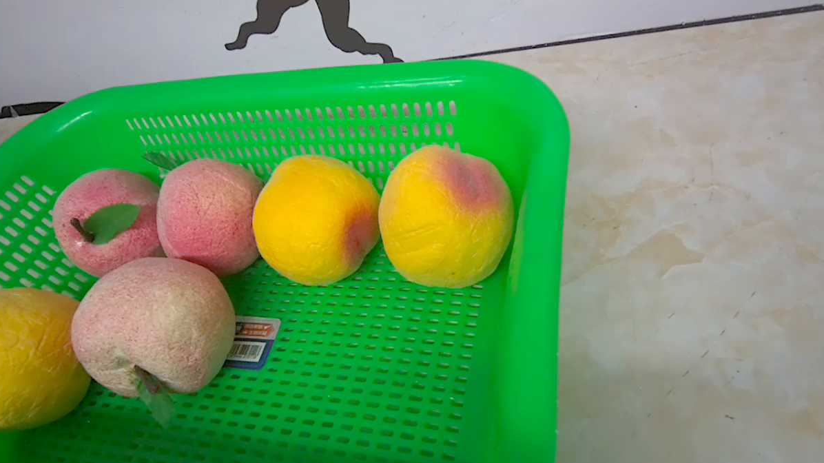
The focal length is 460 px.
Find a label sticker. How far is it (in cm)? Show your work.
Pixel: (256, 329)
Endpoints: (246, 369), (259, 318)
Apparent size = √((259 − 246)² + (369 − 318)²) = 53 px
Actual size ≈ 3.3 cm
Distance = focal length × actual size ÷ apparent size = 460 × 3.3 ÷ 53 = 28.6 cm
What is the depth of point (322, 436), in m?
0.259
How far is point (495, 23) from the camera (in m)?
0.469
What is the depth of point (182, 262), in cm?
27.3
